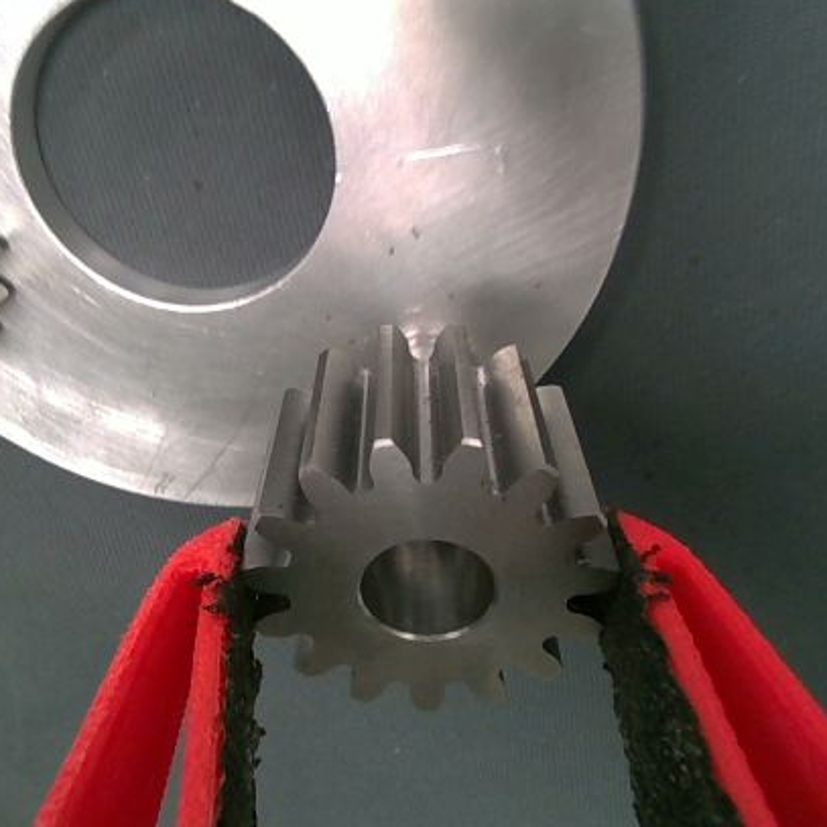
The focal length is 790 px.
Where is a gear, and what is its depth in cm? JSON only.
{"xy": [425, 523], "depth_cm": 8.2}
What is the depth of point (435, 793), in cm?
20.3
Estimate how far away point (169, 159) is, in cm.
12.5
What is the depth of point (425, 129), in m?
0.112
